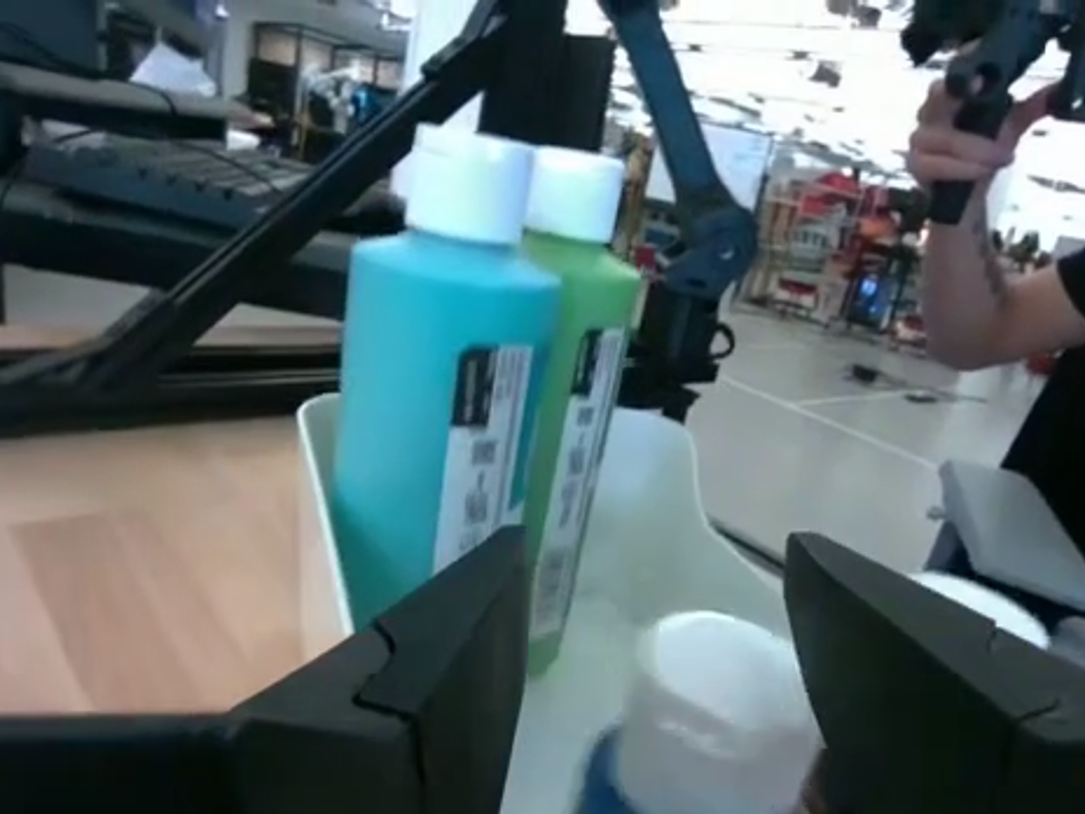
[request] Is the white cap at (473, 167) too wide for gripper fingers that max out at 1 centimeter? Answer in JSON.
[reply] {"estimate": true}
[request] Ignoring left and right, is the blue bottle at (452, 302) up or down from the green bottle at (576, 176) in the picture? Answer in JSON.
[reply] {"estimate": "down"}
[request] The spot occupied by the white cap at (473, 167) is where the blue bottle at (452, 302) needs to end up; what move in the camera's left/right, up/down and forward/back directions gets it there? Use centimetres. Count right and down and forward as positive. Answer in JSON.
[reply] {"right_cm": 0.4, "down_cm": -2.9, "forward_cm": 0.1}
